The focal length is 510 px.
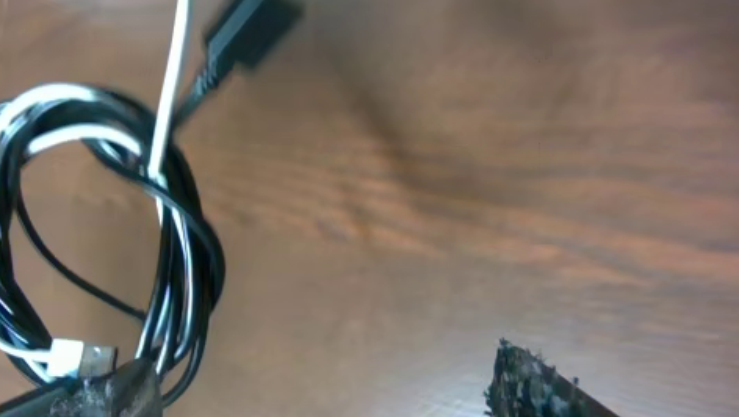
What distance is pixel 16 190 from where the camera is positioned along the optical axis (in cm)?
19.3

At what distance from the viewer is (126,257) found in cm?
49.3

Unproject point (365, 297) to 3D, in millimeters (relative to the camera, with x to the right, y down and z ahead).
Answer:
(-3, 58, 335)

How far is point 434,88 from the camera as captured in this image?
33.3cm

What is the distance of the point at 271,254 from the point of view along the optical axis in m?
0.384

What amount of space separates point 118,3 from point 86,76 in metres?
0.096

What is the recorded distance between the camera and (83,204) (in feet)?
1.821

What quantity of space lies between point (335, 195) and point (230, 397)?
18.0 cm

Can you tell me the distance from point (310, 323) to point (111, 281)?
26.7 cm

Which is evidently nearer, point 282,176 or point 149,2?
point 282,176

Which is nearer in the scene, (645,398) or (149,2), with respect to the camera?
(645,398)

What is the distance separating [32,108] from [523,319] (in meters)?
0.252

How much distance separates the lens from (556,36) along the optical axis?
0.975ft

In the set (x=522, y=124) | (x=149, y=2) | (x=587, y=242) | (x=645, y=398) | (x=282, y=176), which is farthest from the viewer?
(x=149, y=2)

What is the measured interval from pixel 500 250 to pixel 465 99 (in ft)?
0.310

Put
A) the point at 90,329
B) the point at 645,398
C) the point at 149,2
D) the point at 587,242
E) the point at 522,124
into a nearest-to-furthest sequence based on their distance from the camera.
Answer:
the point at 645,398 < the point at 587,242 < the point at 522,124 < the point at 90,329 < the point at 149,2

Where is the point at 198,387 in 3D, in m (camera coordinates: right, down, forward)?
(-0.143, 0.150, 0.406)

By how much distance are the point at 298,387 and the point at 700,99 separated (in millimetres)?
287

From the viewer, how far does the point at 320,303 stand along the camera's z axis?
353 millimetres

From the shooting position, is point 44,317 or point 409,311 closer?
point 409,311

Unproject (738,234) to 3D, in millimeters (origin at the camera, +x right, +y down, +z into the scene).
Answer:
(160, 12, 239)

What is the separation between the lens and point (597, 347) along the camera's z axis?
0.260m

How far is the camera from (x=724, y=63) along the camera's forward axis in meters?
0.253
